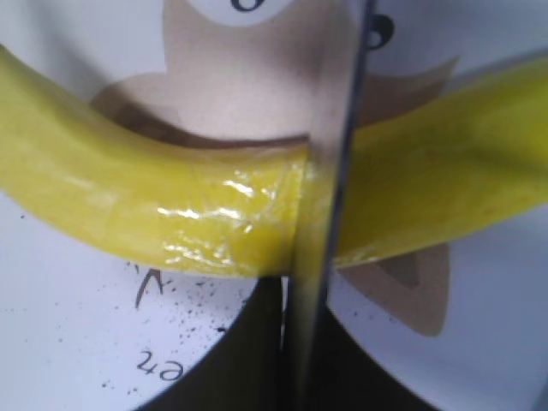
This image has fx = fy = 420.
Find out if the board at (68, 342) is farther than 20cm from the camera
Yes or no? No.
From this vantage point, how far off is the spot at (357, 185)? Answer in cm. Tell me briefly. Maybe 10.6cm.
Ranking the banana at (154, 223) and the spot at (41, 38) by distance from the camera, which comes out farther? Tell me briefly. Farther: the spot at (41, 38)
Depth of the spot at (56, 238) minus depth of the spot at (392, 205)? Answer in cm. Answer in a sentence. The gap is 3.9cm.
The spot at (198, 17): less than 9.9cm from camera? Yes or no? No.
